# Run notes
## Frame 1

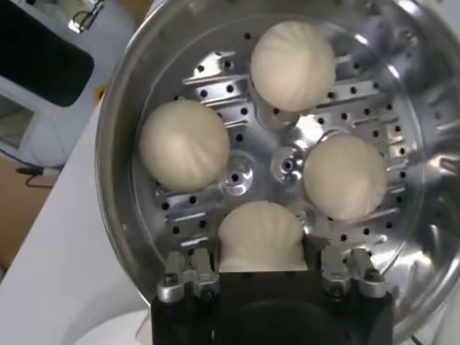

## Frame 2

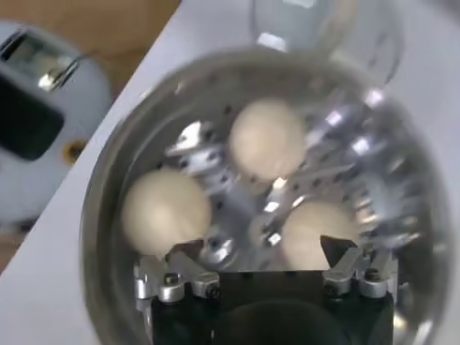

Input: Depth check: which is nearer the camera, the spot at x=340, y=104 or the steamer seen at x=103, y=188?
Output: the steamer seen at x=103, y=188
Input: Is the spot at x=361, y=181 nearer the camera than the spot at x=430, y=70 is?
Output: yes
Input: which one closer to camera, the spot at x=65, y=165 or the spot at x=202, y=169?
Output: the spot at x=202, y=169
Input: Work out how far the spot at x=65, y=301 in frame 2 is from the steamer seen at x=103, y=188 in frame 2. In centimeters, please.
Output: ~25.6 cm
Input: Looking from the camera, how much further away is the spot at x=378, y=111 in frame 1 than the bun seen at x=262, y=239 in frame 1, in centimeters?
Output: ~6.2 cm
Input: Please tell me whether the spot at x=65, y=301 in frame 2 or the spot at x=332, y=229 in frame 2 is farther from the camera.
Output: the spot at x=65, y=301 in frame 2
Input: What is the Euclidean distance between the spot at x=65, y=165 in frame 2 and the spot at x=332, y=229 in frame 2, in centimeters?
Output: ~84.2 cm
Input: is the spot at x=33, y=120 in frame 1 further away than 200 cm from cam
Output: no
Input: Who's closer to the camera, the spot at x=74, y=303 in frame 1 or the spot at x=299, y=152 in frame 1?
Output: the spot at x=299, y=152 in frame 1
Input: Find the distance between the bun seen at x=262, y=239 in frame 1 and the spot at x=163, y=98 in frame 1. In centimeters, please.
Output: ~15.0 cm
